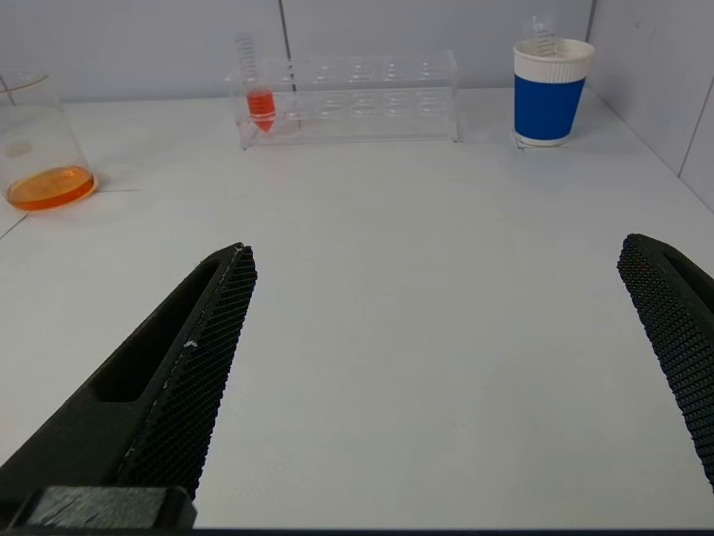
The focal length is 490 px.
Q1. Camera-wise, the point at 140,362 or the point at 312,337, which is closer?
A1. point at 140,362

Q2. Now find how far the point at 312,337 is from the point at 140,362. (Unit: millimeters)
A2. 214

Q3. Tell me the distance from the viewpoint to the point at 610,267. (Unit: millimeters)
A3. 330

